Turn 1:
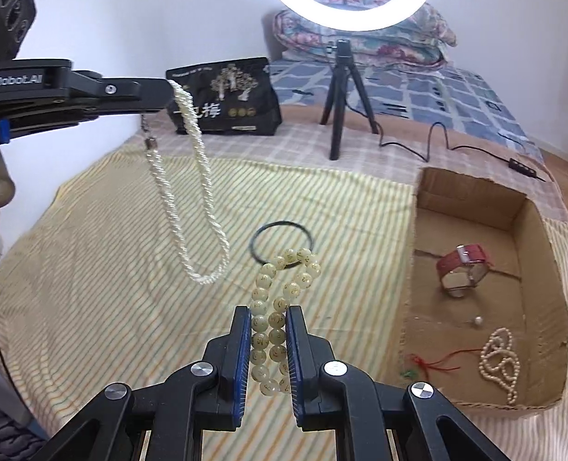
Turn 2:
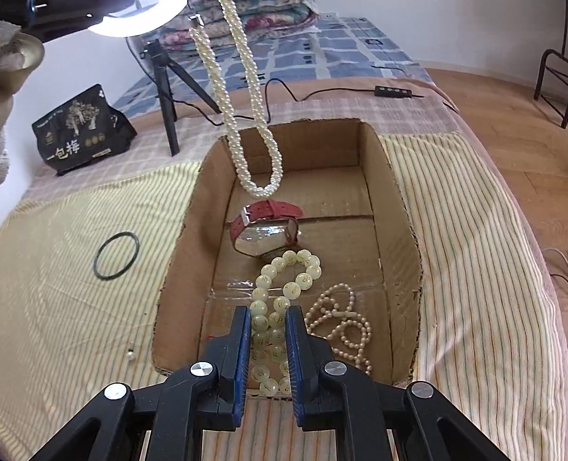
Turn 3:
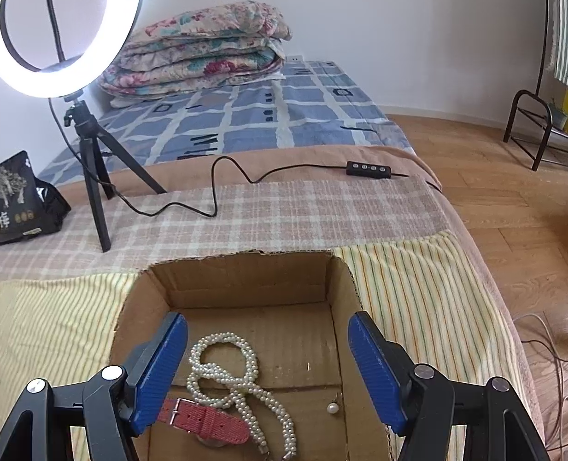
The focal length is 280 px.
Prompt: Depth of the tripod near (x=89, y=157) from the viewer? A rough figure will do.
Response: About 30 centimetres.

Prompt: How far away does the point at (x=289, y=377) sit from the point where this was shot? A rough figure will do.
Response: The camera is 20 centimetres from the point at (x=289, y=377).

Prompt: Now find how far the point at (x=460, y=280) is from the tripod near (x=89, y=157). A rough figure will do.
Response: Close to 46 centimetres.

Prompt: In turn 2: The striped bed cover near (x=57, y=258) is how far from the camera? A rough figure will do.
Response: Roughly 32 centimetres from the viewpoint.

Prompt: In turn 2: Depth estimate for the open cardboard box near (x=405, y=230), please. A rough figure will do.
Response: Close to 19 centimetres.

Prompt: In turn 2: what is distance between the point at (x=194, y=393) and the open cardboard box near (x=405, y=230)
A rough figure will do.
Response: About 17 centimetres, straight-line.

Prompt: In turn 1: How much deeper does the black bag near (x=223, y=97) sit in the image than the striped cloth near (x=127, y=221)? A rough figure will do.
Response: Depth difference is 13 centimetres.

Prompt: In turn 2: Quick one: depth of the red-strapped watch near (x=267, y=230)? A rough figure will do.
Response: It's roughly 24 centimetres from the lens.

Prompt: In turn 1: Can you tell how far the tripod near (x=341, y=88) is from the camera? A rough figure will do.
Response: It's 41 centimetres away.

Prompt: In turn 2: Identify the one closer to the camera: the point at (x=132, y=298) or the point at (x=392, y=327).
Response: The point at (x=392, y=327) is nearer the lens.

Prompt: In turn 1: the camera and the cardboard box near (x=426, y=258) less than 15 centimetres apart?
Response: no

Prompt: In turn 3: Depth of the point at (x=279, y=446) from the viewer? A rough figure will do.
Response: The camera is 16 centimetres from the point at (x=279, y=446).

